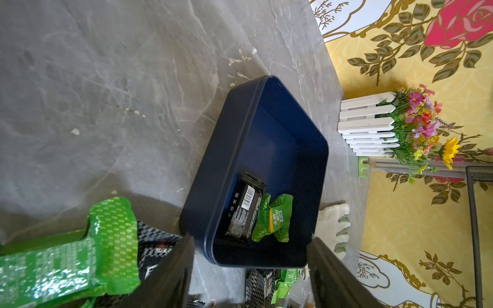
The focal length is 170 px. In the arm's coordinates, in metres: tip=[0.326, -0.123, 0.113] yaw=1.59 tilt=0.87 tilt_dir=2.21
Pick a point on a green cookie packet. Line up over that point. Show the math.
Green cookie packet: pixel (274, 213)
Spot straight below the gripper: (173, 203)
Error right in the image: about 0.137 m
Error up in the image: about -0.039 m
Image right, in the arm's axes = (cos(yaw), sin(yaw)) = (cos(1.59), sin(1.59)) = (-0.019, 1.000)
Image up, in the arm's axes = (-sin(yaw), cos(yaw)) = (-1.000, -0.019)
Move = error right * image right + error up * image up = 0.137 * (-0.019, 1.000) + (-0.039) * (-1.000, -0.019) = (0.036, 0.138) m
Target = tip + move = (0.326, -0.123) + (0.036, 0.138) = (0.362, 0.015) m
Distance to move = sqrt(0.036^2 + 0.138^2) = 0.143 m
Lined up to begin with (within 0.02 m)? 0.143 >= 0.02, so no
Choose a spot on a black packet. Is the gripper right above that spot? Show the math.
Black packet: pixel (237, 223)
Spot straight below the gripper: (173, 203)
Error right in the image: about 0.070 m
Error up in the image: about -0.035 m
Image right, in the arm's axes = (cos(yaw), sin(yaw)) = (cos(1.59), sin(1.59)) = (-0.019, 1.000)
Image up, in the arm's axes = (-sin(yaw), cos(yaw)) = (-1.000, -0.019)
Move = error right * image right + error up * image up = 0.070 * (-0.019, 1.000) + (-0.035) * (-1.000, -0.019) = (0.034, 0.071) m
Target = tip + move = (0.326, -0.123) + (0.034, 0.071) = (0.360, -0.052) m
Distance to move = sqrt(0.034^2 + 0.071^2) = 0.079 m
Lined up (within 0.02 m)? 0.079 >= 0.02, so no
